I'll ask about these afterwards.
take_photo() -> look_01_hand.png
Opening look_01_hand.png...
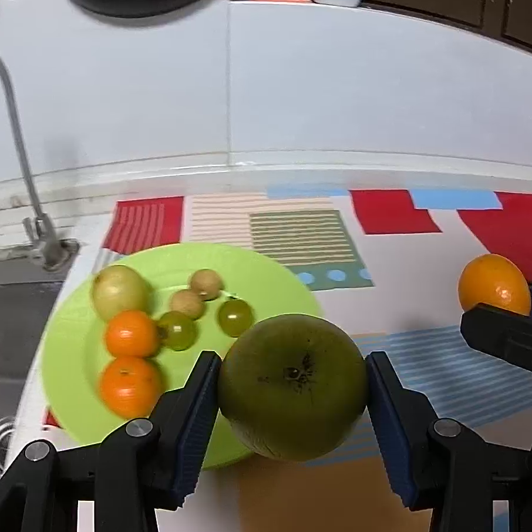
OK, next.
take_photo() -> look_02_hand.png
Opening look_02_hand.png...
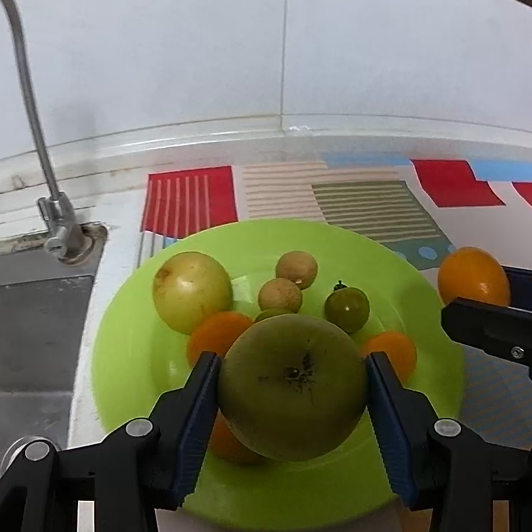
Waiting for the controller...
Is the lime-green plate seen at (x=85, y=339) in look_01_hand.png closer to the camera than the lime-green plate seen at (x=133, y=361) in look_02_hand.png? nope
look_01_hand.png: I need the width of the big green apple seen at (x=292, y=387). 1.8 inches
